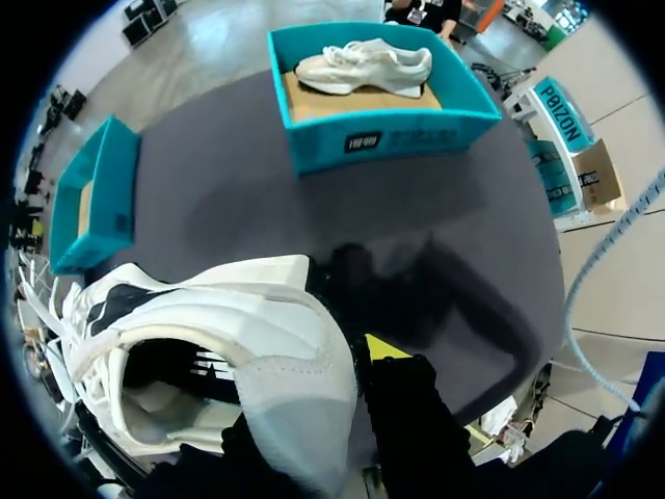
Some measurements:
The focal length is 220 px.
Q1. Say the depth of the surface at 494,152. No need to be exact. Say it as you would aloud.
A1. forty-one centimetres

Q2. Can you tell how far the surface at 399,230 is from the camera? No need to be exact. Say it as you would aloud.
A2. thirty-seven centimetres

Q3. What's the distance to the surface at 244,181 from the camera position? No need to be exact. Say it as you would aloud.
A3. thirty-five centimetres

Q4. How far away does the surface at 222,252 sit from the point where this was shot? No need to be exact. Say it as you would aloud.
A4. thirty-three centimetres

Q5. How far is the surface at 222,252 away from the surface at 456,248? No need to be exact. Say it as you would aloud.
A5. forty-two centimetres

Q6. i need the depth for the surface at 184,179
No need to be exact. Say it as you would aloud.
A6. thirty-three centimetres

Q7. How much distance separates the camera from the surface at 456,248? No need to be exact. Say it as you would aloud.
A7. thirty-eight centimetres

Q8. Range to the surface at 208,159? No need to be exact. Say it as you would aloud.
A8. thirty-four centimetres

